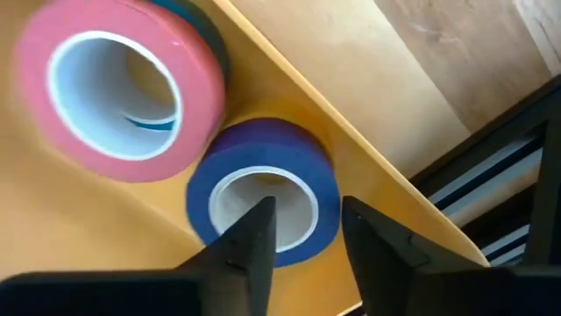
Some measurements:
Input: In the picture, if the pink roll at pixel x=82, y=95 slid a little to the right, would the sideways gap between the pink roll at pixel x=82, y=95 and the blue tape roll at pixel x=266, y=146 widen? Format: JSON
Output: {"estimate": "no"}
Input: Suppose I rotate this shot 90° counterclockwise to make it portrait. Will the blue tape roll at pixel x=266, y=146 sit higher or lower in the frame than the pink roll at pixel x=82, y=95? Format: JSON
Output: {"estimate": "higher"}
